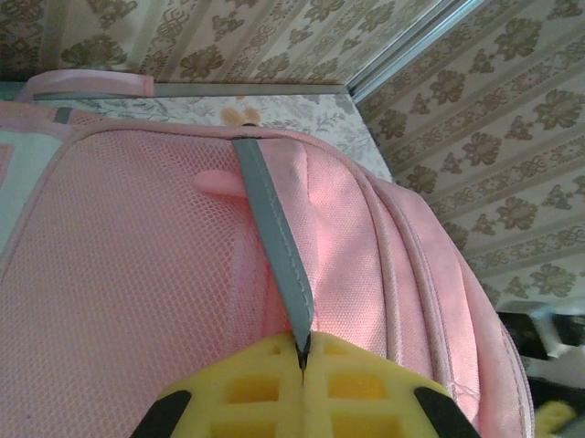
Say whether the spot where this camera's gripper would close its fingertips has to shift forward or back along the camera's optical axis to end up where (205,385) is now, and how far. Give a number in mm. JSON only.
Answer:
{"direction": "back", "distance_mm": 28}

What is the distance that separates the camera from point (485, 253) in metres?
0.73

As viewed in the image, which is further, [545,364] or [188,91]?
[188,91]

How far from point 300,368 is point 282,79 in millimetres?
650

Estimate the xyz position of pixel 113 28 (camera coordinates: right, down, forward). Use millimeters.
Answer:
(-192, -202, 372)

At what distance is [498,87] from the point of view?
2.117 ft

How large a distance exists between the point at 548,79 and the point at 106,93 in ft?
2.23

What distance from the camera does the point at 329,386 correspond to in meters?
0.07

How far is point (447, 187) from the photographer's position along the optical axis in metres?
0.75

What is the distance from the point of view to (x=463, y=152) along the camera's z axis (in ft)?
2.34

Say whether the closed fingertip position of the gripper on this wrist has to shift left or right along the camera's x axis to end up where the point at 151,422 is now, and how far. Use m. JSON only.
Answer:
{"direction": "left", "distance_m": 0.025}

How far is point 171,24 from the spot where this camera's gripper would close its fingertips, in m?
0.43

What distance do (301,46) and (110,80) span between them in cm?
30.6

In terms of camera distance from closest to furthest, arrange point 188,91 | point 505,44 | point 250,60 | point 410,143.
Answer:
point 188,91 < point 250,60 < point 505,44 < point 410,143

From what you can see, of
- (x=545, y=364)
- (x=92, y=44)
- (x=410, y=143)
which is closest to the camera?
(x=545, y=364)

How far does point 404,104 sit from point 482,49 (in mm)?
174

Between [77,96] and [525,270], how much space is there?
0.79 metres

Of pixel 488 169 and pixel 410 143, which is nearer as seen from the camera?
pixel 488 169

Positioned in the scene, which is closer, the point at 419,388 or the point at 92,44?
the point at 419,388

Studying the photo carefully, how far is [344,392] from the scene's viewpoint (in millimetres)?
72

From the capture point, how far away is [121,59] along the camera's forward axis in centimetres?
41.8

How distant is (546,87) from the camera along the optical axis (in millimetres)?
600

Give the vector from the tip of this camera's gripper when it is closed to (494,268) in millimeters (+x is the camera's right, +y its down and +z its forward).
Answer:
(410, 67, 636)

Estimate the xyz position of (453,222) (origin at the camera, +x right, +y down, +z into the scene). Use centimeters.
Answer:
(34.0, 0.6, 76.3)

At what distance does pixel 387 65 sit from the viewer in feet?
2.45

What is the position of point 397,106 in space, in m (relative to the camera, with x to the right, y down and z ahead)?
(0.224, -0.250, 0.783)

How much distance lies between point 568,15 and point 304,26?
0.42 m
